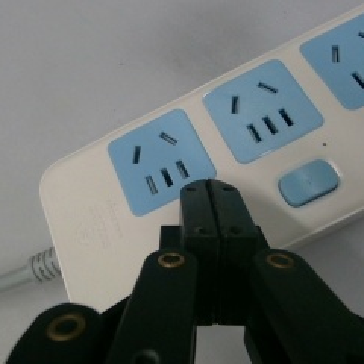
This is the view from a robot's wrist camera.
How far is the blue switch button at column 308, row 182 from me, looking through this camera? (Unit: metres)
0.109 metres.

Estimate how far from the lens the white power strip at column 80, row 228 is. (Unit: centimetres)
12.3 centimetres.

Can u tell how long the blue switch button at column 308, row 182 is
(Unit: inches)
0.7 inches.

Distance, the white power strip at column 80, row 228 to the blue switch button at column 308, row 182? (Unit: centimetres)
8.2 centimetres.

